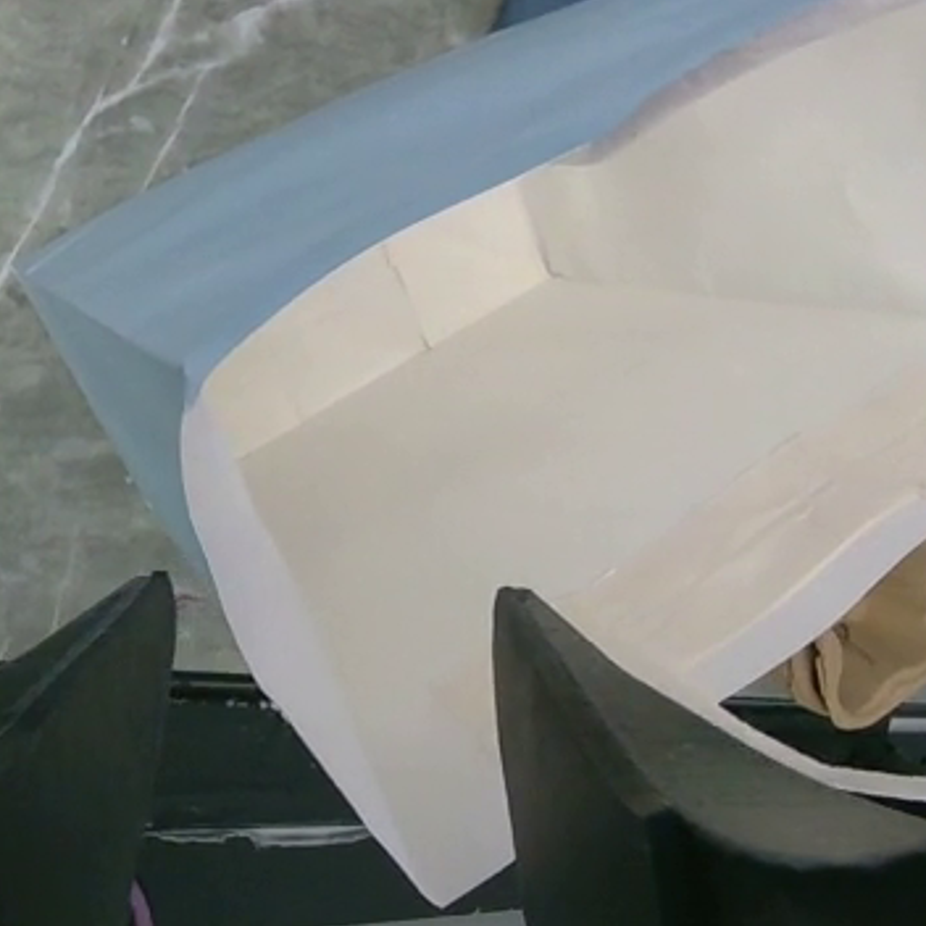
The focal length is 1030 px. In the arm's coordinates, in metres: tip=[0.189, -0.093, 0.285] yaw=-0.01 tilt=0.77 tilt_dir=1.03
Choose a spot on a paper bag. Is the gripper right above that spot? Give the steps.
Paper bag: at (624, 314)
Going straight down, the gripper lands at: (281, 561)
Offset right in the image: about 0.200 m
Offset up in the image: about 0.023 m
Image right, in the arm's axes = (cos(yaw), sin(yaw)) = (cos(-0.01), sin(-0.01)) = (1.000, -0.010)
Image up, in the arm's axes = (-sin(yaw), cos(yaw)) = (0.010, 1.000)
Move = offset right * image right + offset up * image up = 0.200 * (1.000, -0.010) + 0.023 * (0.010, 1.000) = (0.200, 0.021) m
Goal = tip + move = (0.189, -0.093) + (0.200, 0.021) = (0.389, -0.072) m
Length of the move = sqrt(0.200^2 + 0.021^2) = 0.201 m
Lined up (within 0.02 m)? 0.201 >= 0.02, so no
